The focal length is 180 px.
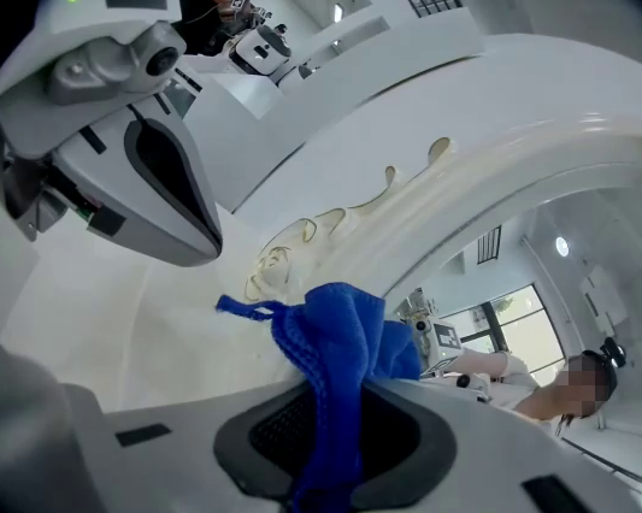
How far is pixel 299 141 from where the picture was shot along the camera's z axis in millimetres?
890

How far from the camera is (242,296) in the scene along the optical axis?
0.905ft

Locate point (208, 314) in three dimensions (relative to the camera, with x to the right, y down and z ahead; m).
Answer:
(-0.153, 0.074, 0.222)

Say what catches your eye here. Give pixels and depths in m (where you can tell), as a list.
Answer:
- cloth [342,331]: 0.087 m
- mirror [535,187]

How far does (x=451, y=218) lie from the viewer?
117 millimetres

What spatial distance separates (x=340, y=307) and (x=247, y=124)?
1078mm

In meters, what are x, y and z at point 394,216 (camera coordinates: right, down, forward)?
(0.056, -0.032, 0.135)

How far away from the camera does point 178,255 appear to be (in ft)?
0.304

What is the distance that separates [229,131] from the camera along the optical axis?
836 millimetres

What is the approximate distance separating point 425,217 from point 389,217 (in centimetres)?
2.8

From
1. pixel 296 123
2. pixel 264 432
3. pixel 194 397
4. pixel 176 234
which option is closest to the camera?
pixel 264 432

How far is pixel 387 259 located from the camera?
129 millimetres

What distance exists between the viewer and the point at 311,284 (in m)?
0.156

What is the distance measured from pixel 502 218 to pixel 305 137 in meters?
0.984

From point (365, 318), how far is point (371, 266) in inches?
1.73

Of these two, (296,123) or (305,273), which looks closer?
(305,273)

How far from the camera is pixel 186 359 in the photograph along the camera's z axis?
16.7 cm

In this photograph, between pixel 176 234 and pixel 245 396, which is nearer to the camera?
pixel 245 396
